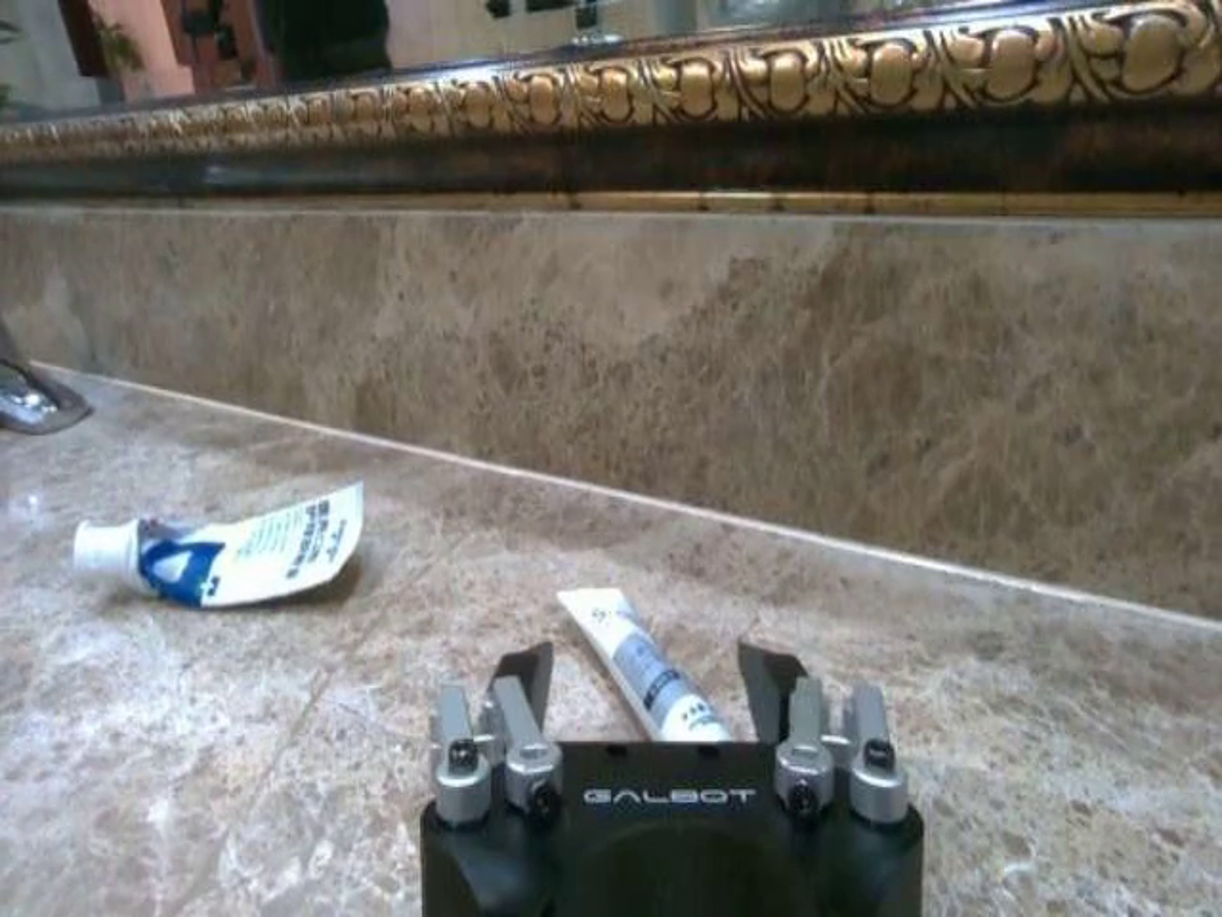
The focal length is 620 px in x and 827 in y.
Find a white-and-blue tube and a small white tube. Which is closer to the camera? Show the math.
White-and-blue tube: at (230, 551), depth ≈ 34.2 cm
Small white tube: at (636, 660), depth ≈ 24.6 cm
Comparison: 24.6 < 34.2
Closer: small white tube
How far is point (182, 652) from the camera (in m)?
0.305
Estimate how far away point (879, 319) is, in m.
0.278
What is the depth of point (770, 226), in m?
0.286
